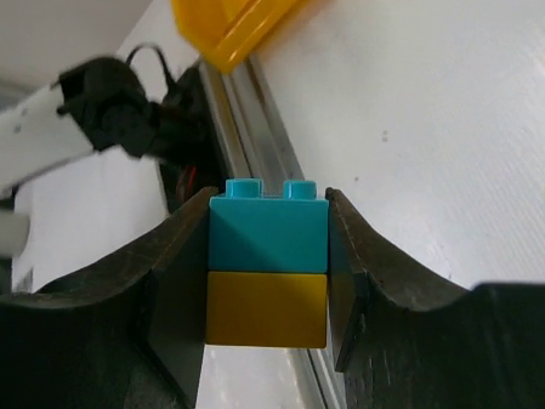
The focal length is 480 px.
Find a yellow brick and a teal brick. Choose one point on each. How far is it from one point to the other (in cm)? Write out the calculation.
Yellow brick: pixel (268, 310), depth ≈ 11.9 cm
Teal brick: pixel (268, 233), depth ≈ 12.1 cm
Difference in the image plane ≈ 1.9 cm
Depth difference = 12.1 − 11.9 = 0.2 cm
Straight-line distance = √(difference in the image plane² + depth difference²) = √(1.9² + 0.2²) = 1.9 cm
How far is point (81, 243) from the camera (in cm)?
69.3
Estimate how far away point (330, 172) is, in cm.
39.5
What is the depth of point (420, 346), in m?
0.049
